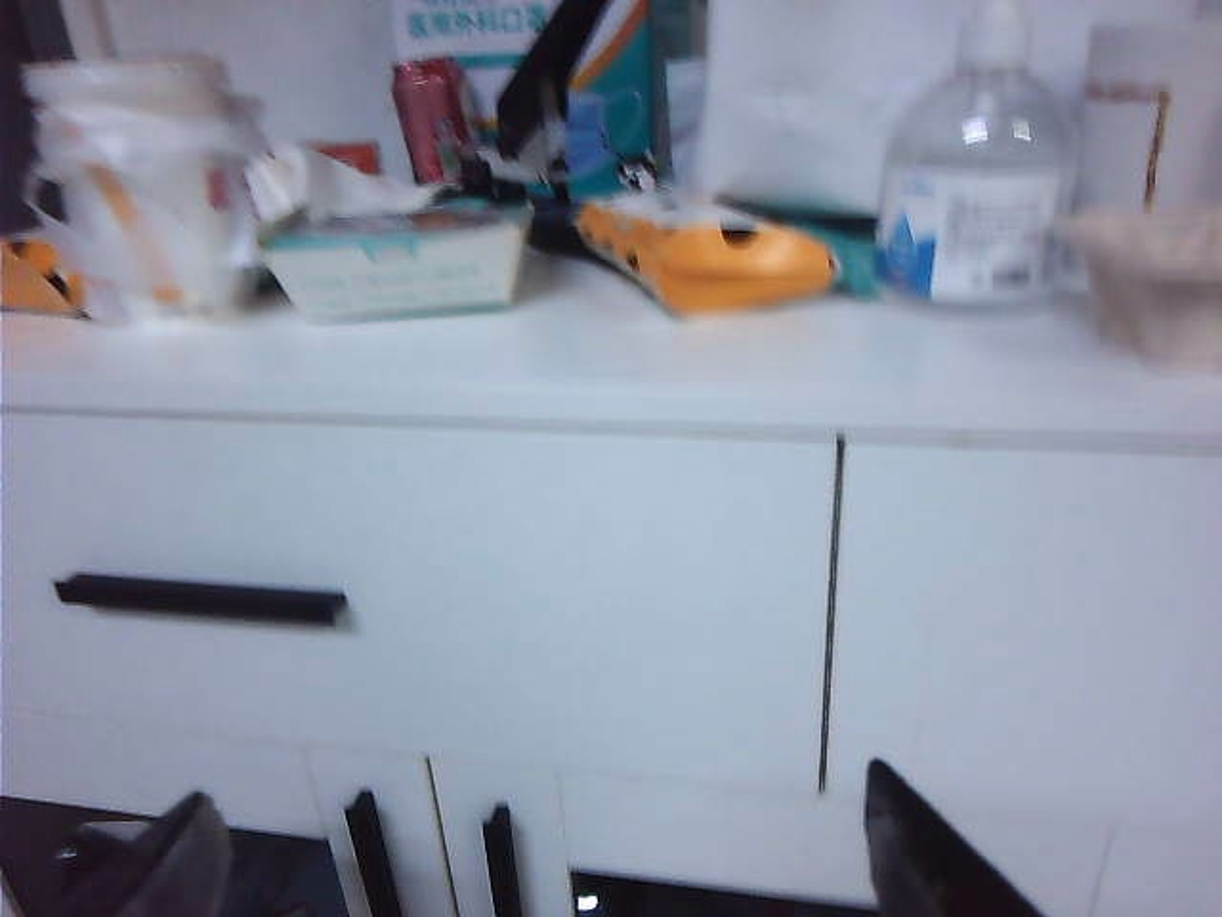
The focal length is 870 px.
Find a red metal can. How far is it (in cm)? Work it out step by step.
Location: (430, 86)
Endpoints: (401, 124), (466, 117)
Apparent size = sqrt((466 - 401)**2 + (124 - 117)**2) = 65 px
True size ~ 5.4 cm
Distance = focal length * true size / apparent size = 870 * 5.4 / 65 = 72.3 cm
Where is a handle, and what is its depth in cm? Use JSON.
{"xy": [117, 593], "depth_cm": 41.1}
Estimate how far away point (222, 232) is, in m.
0.432
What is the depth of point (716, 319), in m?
0.414
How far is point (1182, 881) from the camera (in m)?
0.405
